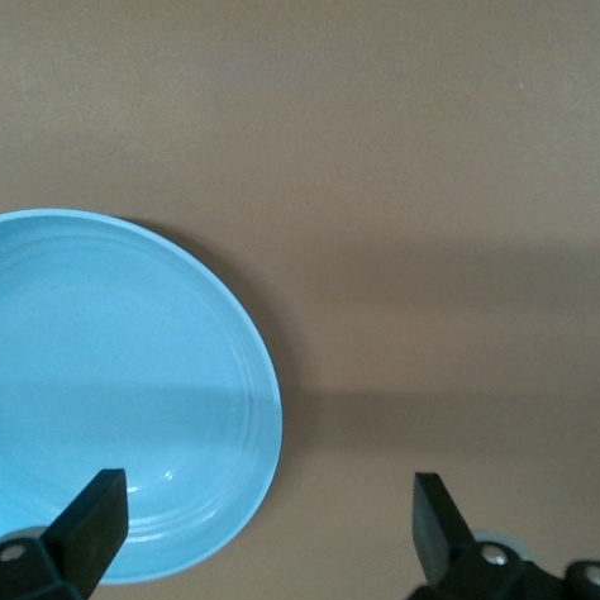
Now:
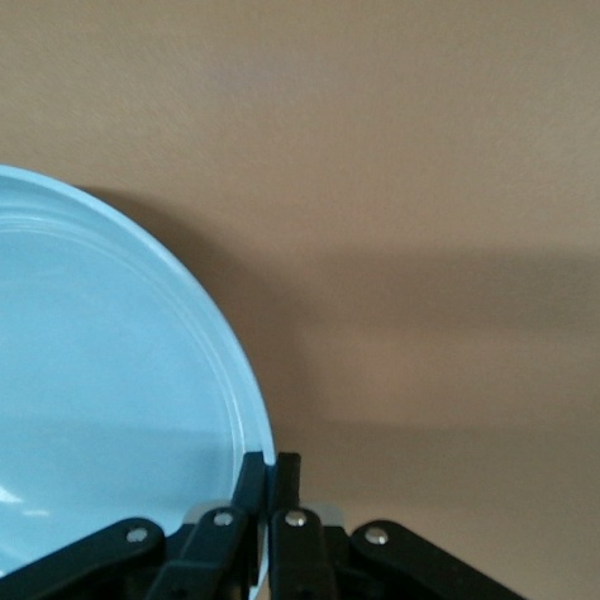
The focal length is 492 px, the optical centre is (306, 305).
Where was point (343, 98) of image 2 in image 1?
[312, 150]
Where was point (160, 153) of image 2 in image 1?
[177, 193]
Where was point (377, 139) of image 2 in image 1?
[338, 180]
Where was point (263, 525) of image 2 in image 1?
on the gripper
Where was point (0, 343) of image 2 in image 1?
[58, 336]
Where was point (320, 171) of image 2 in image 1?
[297, 204]
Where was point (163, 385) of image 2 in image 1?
[183, 365]
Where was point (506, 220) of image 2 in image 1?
[436, 238]
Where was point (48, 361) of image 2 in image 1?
[94, 349]
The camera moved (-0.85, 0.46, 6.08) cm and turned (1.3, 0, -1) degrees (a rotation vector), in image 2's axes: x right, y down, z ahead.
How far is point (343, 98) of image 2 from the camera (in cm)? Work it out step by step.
In image 1: (312, 150)
Lens distortion: small
Without the rotation = (312, 150) rotated by (-1.3, 0, 1) degrees = (315, 162)
Disparity in y = 162 - 98 = 64 px
Pixels from centre = 162 - 305 = -143 px
Depth = (focal length * move down - pixels from centre * move ahead) / disparity = (492 * 0.46 - (-143) * 6.08) / 64 = (226.32 - (-869.44)) / 64 = 1095.76 / 64 = 17.1 cm
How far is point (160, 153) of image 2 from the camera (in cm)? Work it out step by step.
In image 1: (177, 193)
Lens distortion: small
Without the rotation = (177, 193) rotated by (-1.3, 0, 1) degrees = (180, 202)
Disparity in y = 202 - 153 = 49 px
Pixels from centre = 202 - 305 = -103 px
Depth = (focal length * move down - pixels from centre * move ahead) / disparity = (492 * 0.46 - (-103) * 6.08) / 49 = (226.32 - (-626.24)) / 49 = 852.56 / 49 = 17.4 cm
